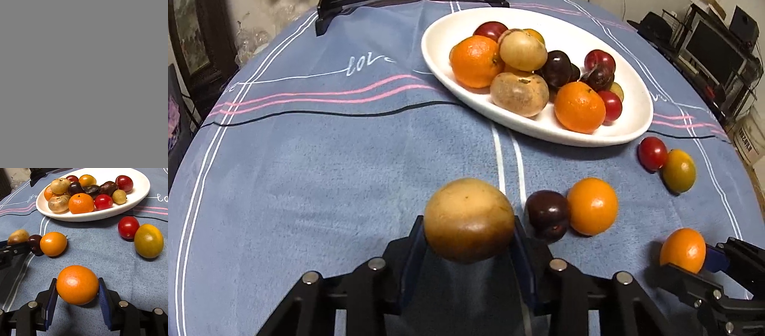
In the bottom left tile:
To grasp the orange tangerine at (77, 284), the gripper must open about 0.038 m.
Comparing how far the orange tangerine at (77, 284) and the dark plum at (35, 243) are from the camera, the nearer is the orange tangerine.
The camera sees the white oval plate at (90, 218) at a depth of 0.170 m.
A straight line from the round brown fruit at (18, 236) to the red fruit at (128, 227) would be 0.171 m long.
The actual distance between the orange tangerine at (77, 284) and the white oval plate at (90, 218) is close to 0.107 m.
